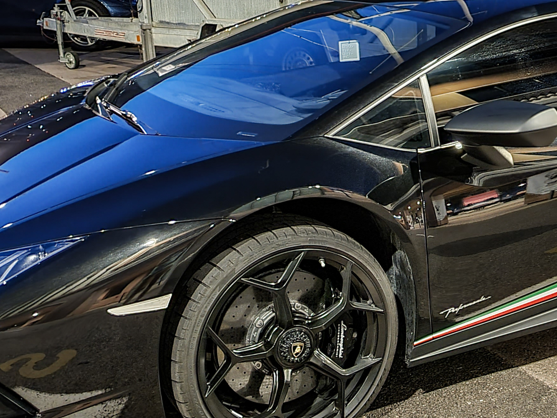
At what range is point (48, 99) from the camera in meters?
3.79

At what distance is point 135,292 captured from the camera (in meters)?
2.42

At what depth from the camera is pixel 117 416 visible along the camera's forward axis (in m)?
2.48

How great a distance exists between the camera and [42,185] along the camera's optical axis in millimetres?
2758

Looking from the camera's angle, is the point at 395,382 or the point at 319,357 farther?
the point at 395,382

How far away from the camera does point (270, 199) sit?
2547mm

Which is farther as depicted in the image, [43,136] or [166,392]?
[43,136]

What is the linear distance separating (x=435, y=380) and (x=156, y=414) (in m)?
1.04

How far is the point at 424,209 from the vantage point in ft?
8.84

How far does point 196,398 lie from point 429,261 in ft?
2.54

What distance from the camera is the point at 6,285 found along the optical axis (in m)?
2.41

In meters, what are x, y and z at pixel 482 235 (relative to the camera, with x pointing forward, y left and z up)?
(2.76, -0.62, -0.08)

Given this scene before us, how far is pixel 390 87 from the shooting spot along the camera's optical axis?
2800 mm

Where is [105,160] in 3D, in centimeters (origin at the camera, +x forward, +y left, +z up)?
(280, 50, 14)

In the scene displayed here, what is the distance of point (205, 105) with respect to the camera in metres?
3.09

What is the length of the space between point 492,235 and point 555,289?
335 millimetres

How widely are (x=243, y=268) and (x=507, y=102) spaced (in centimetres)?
91

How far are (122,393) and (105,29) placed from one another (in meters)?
7.58

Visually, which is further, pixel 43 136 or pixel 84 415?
pixel 43 136

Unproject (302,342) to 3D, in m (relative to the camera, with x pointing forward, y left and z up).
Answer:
(2.60, -0.07, -0.37)

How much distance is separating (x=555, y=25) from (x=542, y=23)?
0.06 meters
